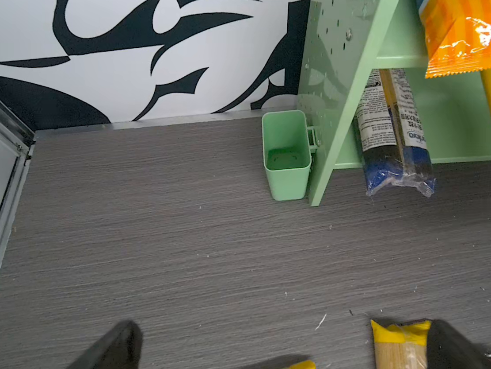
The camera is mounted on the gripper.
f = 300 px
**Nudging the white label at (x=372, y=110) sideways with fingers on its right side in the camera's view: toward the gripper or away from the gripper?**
toward the gripper

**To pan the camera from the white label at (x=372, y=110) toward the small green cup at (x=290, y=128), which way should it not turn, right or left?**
right

